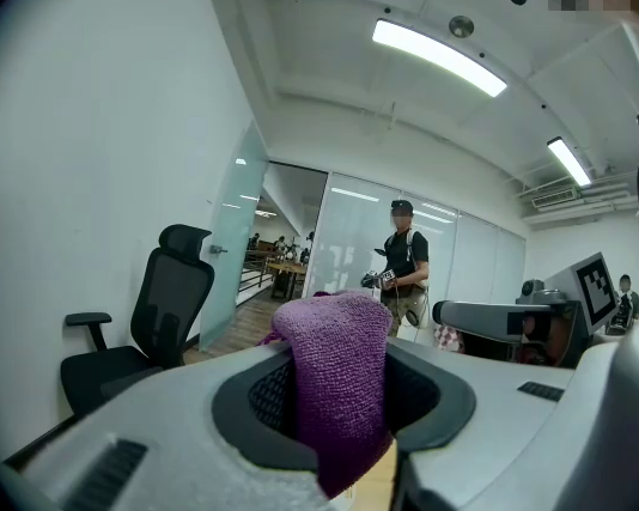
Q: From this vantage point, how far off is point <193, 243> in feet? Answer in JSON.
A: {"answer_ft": 2.5}
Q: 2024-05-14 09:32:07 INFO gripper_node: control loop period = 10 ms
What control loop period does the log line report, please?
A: The log line reports a control loop period of 10 ms.
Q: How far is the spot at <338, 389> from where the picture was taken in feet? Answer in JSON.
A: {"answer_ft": 0.2}
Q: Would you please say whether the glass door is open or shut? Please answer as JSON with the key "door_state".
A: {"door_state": "open"}
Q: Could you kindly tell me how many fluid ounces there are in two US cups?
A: There are 16 US fluid ounces in two US cups.
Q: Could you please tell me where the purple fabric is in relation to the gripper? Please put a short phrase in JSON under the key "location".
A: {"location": "held between the gripper's jaws"}
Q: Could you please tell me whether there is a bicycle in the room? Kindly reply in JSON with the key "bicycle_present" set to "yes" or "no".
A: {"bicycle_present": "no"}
